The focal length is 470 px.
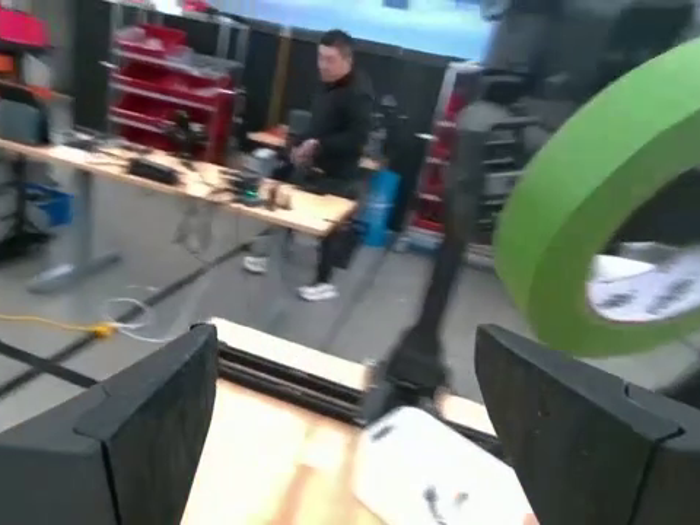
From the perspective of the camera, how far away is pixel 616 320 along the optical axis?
7.42 inches

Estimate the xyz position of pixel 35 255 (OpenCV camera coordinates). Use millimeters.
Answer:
(-2067, -44, 2916)

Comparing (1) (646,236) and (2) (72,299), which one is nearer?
(1) (646,236)

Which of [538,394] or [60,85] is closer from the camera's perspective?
[538,394]

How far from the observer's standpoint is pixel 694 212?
0.200 m

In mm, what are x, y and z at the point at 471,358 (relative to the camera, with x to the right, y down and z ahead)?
(774, 616, 3108)

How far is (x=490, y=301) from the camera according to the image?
13.648 ft

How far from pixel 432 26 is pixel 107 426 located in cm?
564.3

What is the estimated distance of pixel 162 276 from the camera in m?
3.086

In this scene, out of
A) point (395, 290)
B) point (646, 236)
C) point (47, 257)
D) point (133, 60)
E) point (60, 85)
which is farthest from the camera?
point (133, 60)

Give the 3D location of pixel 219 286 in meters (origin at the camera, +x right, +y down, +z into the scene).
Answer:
(-0.887, 0.163, 3.132)

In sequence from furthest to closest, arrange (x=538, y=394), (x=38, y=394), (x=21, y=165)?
1. (x=21, y=165)
2. (x=38, y=394)
3. (x=538, y=394)

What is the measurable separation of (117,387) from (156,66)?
613.8 cm

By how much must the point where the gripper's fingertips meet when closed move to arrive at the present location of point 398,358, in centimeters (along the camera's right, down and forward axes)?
(7.2, 12.6, 61.8)

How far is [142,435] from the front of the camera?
65mm

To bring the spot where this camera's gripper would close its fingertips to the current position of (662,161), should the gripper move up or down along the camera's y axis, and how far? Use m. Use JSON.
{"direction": "up", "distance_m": 0.048}

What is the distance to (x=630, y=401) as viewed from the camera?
72mm

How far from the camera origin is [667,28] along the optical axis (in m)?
0.246

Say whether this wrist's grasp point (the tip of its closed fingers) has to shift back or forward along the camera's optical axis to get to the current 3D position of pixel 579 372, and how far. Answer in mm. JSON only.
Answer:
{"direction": "back", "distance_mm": 26}

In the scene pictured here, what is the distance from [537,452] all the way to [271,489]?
59.2 cm

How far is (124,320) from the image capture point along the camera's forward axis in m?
2.487

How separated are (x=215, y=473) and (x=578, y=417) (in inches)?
24.34

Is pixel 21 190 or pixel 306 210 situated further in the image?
pixel 21 190

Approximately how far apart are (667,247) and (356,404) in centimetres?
65.3

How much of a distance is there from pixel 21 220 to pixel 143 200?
1.604 m

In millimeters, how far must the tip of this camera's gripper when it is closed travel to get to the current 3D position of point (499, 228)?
92

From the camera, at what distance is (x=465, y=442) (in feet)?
2.167
